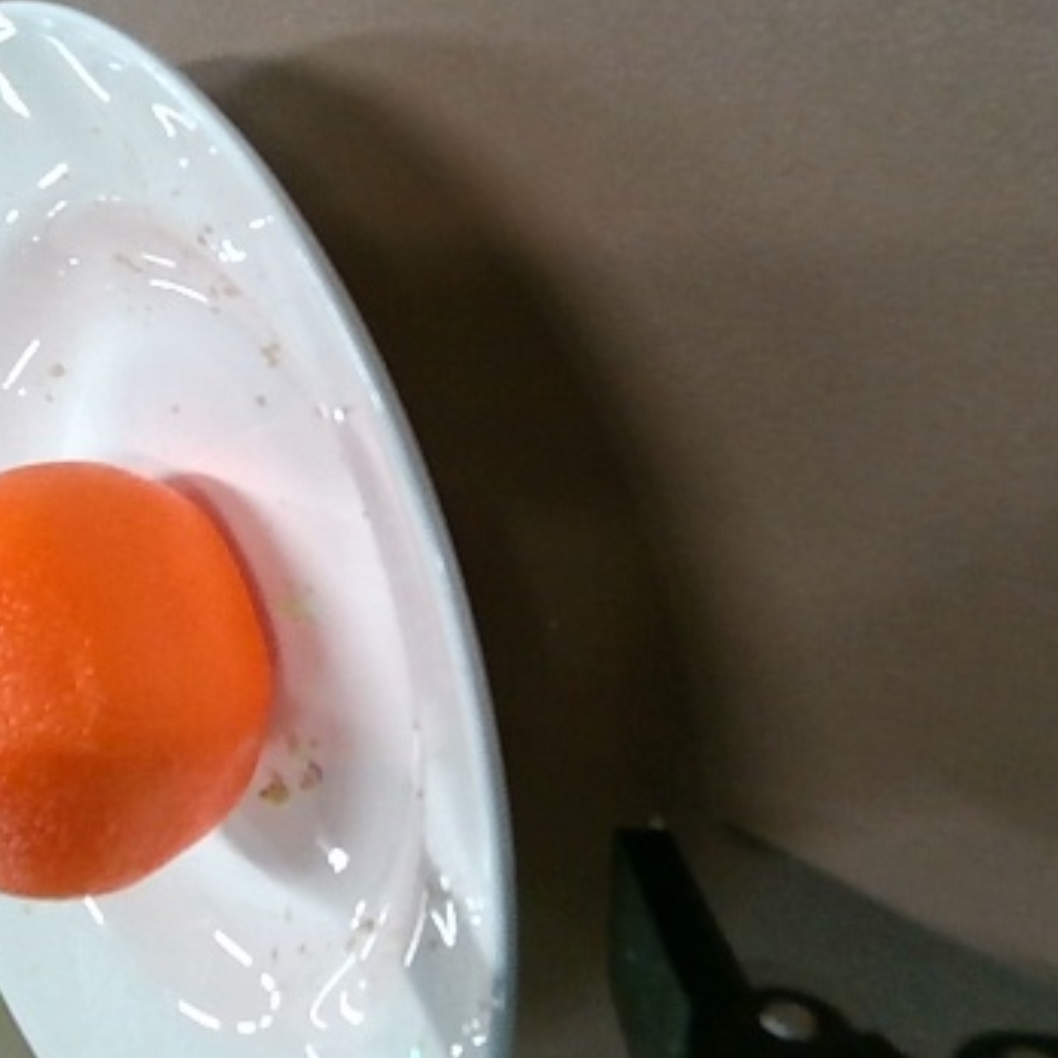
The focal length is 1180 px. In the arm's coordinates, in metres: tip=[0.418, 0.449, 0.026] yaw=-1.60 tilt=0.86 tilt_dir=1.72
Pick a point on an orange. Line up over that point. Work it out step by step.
Orange: at (65, 636)
Spot straight below the gripper: (420, 805)
Gap right in the image ≈ -0.045 m
Gap up in the image ≈ 0.024 m
Image right, in the arm's axes = (cos(yaw), sin(yaw)) = (cos(-1.60), sin(-1.60)) = (-0.029, -1.000)
Image up, in the arm's axes = (-sin(yaw), cos(yaw)) = (1.000, -0.029)
Move = gap right × image right + gap up × image up = -0.045 × (-0.029, -1.000) + 0.024 × (1.000, -0.029) = (0.025, 0.044) m
Target = tip + move = (0.418, 0.449) + (0.025, 0.044) = (0.443, 0.493) m
Distance to move = √(0.025² + 0.044²) = 0.051 m
Lined up before the move (within 0.02 m)? 0.051 ≥ 0.02, so no
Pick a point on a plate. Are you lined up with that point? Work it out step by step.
Plate: at (80, 278)
Spot straight below the gripper: (420, 805)
Gap right in the image ≈ -0.094 m
Gap up in the image ≈ 0.072 m
Image right, in the arm's axes = (cos(yaw), sin(yaw)) = (cos(-1.60), sin(-1.60)) = (-0.029, -1.000)
Image up, in the arm's axes = (-sin(yaw), cos(yaw)) = (1.000, -0.029)
Move = gap right × image right + gap up × image up = -0.094 × (-0.029, -1.000) + 0.072 × (1.000, -0.029) = (0.075, 0.092) m
Target = tip + move = (0.418, 0.449) + (0.075, 0.092) = (0.493, 0.541) m
Distance to move = √(0.075² + 0.092²) = 0.119 m
Lined up (within 0.02 m)? 0.119 ≥ 0.02, so no
